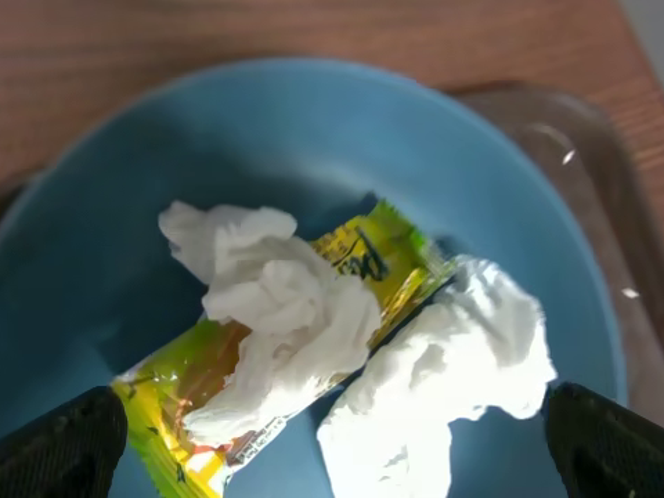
The estimated depth of the tissue at pixel (x=273, y=299) from the camera is 14.0 centimeters.
For point (x=50, y=21) versus point (x=251, y=356), closer to the camera is point (x=251, y=356).
The camera's distance to point (x=257, y=29) is greater than its distance to point (x=295, y=166) by 2.8 centimeters.
The depth of point (x=616, y=166) is 22.4 centimeters.
In camera coordinates, point (x=415, y=471) has a depth of 15.9 centimeters.
